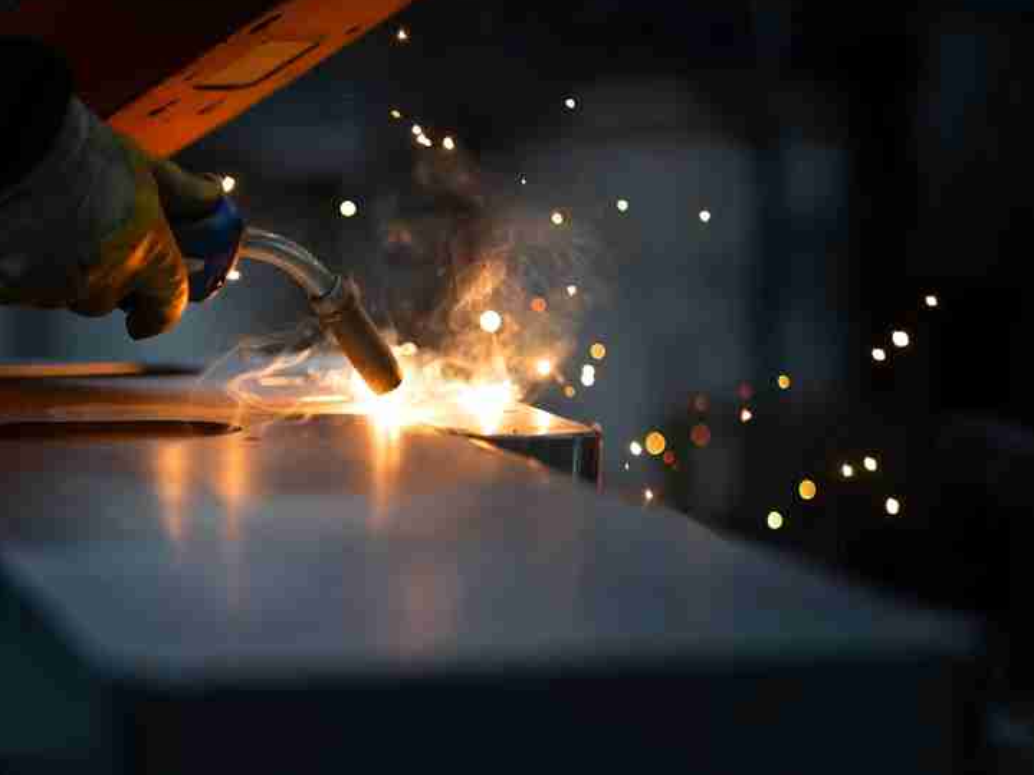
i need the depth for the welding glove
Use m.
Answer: 1.43 m
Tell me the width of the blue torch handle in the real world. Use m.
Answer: 0.04 m
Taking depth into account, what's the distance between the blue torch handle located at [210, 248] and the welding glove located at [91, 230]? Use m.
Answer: 0.14 m
